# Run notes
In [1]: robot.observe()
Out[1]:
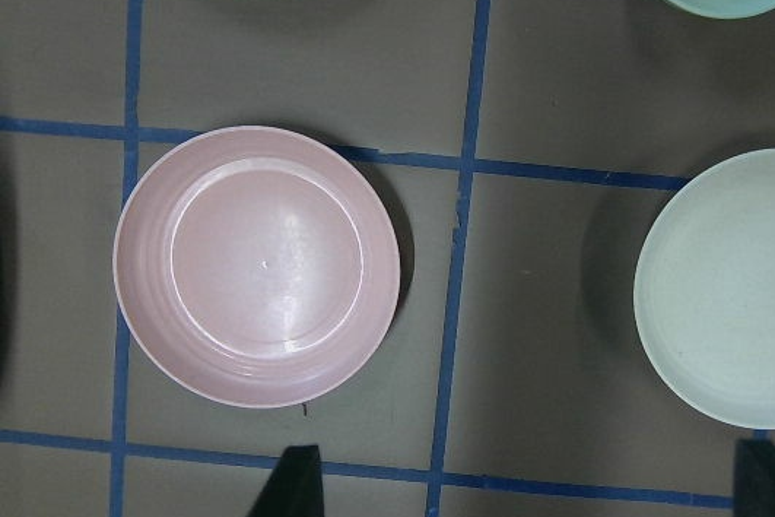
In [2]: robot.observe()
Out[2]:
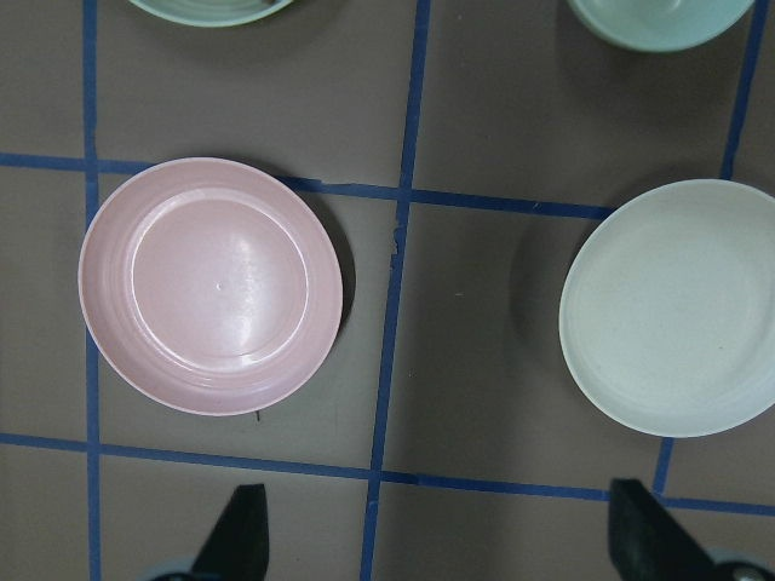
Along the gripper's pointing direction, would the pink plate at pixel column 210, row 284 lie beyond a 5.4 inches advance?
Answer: yep
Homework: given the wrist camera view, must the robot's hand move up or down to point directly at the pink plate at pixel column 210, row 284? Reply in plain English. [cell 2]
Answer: Shift up, then it points at the pink plate at pixel column 210, row 284.
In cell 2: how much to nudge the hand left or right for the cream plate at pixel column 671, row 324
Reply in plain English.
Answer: Estimate: 8.2 inches right.
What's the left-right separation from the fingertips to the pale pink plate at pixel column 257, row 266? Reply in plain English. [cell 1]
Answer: 6.8 inches left.
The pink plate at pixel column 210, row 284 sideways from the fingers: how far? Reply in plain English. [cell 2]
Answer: About 6.3 inches left, I think.
